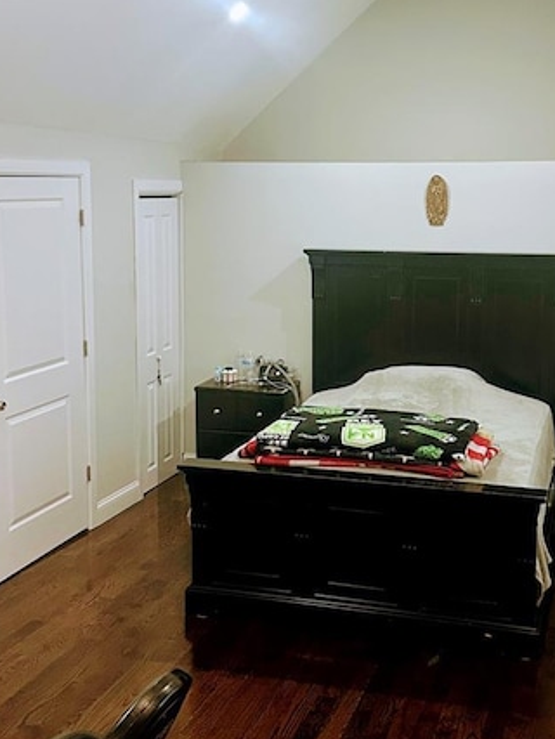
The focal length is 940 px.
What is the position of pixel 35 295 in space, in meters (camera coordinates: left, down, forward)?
(1.23, -0.38, 4.87)

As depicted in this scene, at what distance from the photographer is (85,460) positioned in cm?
545

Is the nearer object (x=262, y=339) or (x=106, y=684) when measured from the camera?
(x=106, y=684)

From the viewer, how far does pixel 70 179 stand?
201 inches

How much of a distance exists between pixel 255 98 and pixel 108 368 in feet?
6.83

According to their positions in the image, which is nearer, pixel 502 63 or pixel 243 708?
pixel 243 708

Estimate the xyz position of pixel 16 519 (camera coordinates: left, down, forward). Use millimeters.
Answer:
(1316, 756, 4894)

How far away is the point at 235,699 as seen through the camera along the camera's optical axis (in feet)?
12.2

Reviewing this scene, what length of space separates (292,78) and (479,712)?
429cm

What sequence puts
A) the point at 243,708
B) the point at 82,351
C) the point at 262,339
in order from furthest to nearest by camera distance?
1. the point at 262,339
2. the point at 82,351
3. the point at 243,708

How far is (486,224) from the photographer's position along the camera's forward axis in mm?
5700

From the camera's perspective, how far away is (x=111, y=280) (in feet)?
18.3

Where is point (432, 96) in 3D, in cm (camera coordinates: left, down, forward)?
(-101, -177, 599)

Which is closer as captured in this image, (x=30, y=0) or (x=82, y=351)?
(x=30, y=0)

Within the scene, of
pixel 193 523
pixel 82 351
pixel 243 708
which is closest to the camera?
pixel 243 708

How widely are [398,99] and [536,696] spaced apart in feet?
12.8

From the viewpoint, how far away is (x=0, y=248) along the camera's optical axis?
15.1 feet

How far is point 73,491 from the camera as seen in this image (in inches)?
211

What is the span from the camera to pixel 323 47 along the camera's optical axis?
6141 millimetres

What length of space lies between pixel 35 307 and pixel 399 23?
298 cm

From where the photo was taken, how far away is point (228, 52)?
533 centimetres

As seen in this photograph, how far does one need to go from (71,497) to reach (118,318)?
3.55 ft

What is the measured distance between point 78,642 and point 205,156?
3569 millimetres
